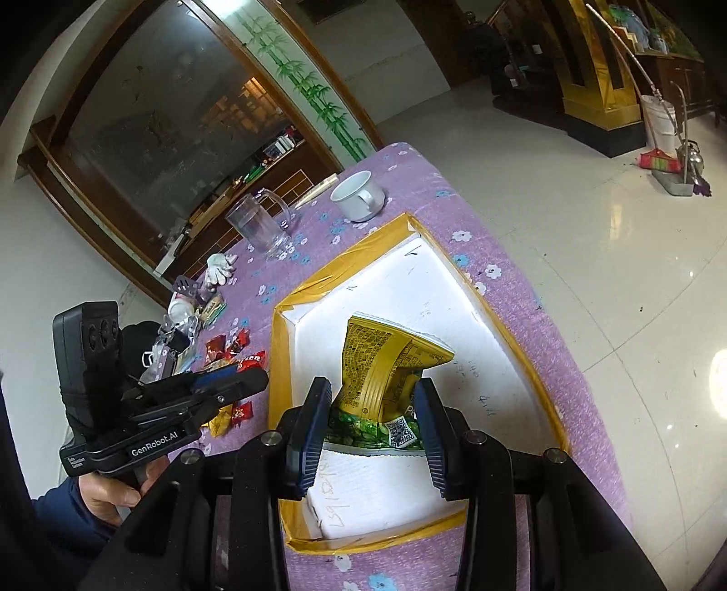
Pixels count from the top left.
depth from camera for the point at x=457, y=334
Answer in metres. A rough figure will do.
0.24 metres.
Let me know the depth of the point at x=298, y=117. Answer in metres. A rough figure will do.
1.00 metres.
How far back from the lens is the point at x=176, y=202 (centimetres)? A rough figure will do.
131 centimetres.
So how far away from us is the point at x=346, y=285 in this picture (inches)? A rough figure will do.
15 inches.
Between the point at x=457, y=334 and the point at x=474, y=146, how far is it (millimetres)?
2345 millimetres.
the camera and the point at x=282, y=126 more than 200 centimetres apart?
No.
